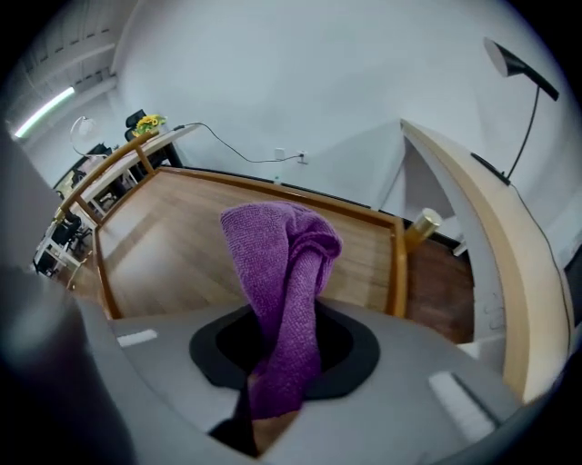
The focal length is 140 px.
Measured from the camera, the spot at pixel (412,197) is 0.705 m away.
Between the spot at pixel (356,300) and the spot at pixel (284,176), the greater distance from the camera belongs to the spot at pixel (284,176).
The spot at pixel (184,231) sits 0.168 m from the camera.
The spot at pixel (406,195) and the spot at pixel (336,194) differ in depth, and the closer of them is the spot at pixel (406,195).
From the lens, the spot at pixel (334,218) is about 0.165 m away.
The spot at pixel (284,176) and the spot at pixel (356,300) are 1.139 m apart.
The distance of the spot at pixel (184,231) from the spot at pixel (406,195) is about 1.079 m.
